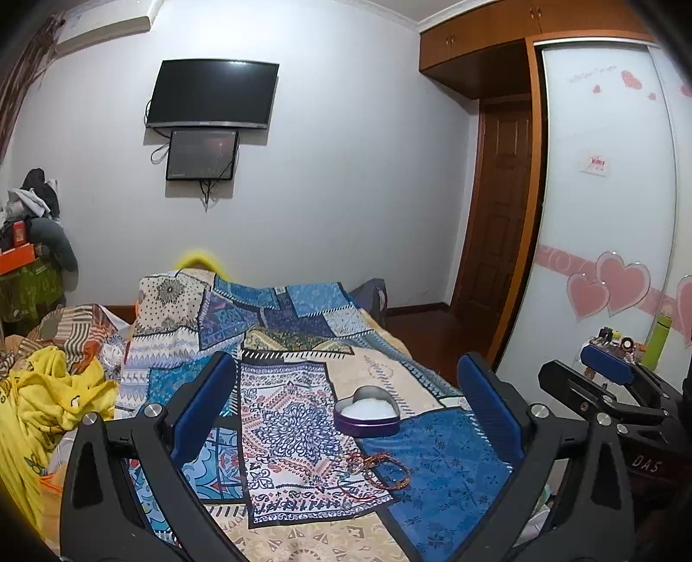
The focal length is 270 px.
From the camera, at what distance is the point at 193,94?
100.2 cm

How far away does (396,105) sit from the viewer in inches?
61.99

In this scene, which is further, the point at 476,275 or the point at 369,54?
the point at 476,275

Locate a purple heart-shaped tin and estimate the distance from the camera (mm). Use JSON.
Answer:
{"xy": [367, 412], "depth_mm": 370}

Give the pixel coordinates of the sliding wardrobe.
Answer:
(605, 216)

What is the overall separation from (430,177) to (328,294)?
1427 millimetres

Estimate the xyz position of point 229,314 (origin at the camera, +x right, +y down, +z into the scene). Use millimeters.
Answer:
(-328, 98, 687)

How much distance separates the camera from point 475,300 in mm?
2045

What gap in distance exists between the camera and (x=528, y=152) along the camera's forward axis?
1.456 meters

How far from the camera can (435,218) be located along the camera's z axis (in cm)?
202.1

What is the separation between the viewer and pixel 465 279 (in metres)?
2.146

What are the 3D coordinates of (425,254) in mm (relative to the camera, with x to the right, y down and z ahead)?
(640, -196, 2098)

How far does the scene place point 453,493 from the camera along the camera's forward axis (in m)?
0.229

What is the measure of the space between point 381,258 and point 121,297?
181.0cm

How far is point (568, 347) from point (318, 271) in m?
1.514

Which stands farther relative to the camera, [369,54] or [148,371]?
[369,54]

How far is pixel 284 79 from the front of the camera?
4.052 feet

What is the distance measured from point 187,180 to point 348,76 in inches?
47.15

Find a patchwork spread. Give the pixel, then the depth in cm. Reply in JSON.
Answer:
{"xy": [432, 467], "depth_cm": 27.5}

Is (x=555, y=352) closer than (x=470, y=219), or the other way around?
(x=555, y=352)
